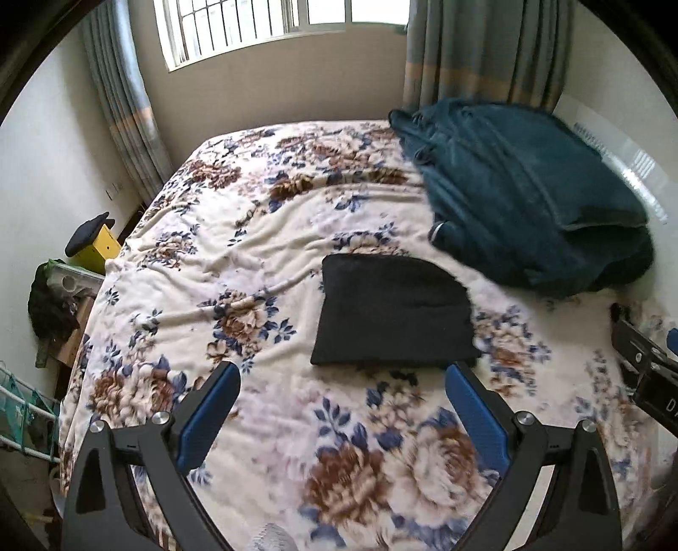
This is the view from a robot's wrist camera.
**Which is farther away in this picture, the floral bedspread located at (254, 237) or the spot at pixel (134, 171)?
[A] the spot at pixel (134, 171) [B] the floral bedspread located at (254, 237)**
A

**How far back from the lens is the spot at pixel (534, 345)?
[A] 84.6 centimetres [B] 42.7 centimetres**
B

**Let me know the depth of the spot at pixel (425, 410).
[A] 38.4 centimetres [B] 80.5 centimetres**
A

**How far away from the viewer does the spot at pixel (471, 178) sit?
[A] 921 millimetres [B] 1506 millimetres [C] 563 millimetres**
C

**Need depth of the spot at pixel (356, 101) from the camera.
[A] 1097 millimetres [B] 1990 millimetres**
A

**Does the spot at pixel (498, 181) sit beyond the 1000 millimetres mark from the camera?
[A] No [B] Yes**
A

